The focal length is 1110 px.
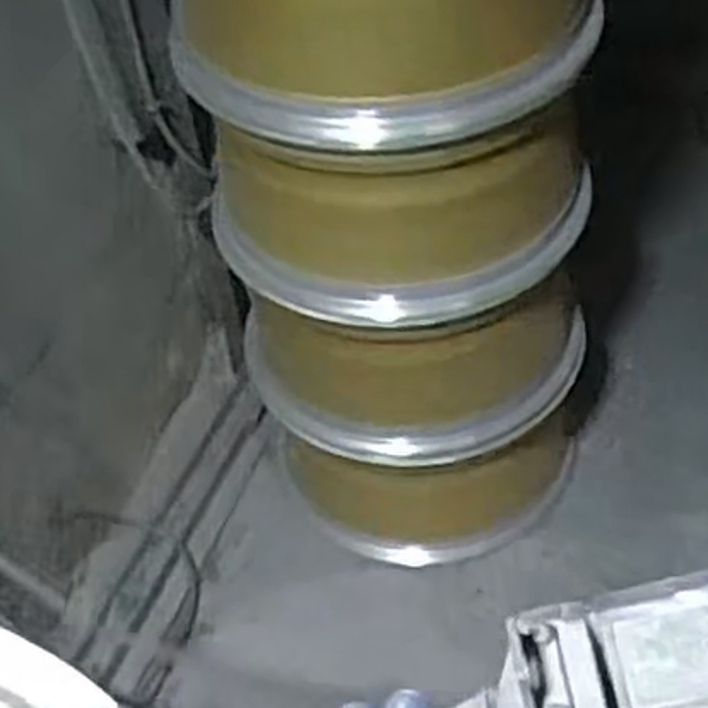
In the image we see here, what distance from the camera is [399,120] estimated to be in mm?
1057

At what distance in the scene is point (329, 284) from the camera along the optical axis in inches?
49.65

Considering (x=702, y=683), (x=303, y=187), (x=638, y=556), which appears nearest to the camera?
(x=702, y=683)

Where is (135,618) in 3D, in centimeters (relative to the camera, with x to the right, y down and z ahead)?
(-29.7, 36.3, 154.9)

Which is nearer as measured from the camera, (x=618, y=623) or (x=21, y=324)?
(x=618, y=623)

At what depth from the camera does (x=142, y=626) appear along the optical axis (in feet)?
5.020

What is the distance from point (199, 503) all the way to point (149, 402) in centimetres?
17.3

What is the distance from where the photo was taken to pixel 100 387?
5.193 ft

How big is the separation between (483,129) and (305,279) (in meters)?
0.286

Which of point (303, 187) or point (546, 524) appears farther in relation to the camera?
point (546, 524)

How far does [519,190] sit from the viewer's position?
1222mm

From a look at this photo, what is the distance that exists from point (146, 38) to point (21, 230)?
285mm

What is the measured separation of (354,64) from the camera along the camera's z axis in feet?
3.889

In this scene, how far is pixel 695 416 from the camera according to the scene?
2.022m

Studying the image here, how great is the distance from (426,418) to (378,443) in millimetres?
73

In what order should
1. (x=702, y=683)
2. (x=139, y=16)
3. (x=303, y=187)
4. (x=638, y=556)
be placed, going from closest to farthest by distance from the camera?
(x=702, y=683) < (x=303, y=187) < (x=139, y=16) < (x=638, y=556)

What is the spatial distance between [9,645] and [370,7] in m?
0.719

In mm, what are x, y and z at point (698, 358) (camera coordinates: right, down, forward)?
(651, 8, 2045)

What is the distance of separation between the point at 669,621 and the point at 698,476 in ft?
5.636

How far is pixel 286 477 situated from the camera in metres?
1.800

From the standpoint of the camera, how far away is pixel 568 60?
109.4 cm

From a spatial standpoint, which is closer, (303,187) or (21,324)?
(303,187)

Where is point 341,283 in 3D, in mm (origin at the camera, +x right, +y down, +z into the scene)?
(-13, -81, 1259)
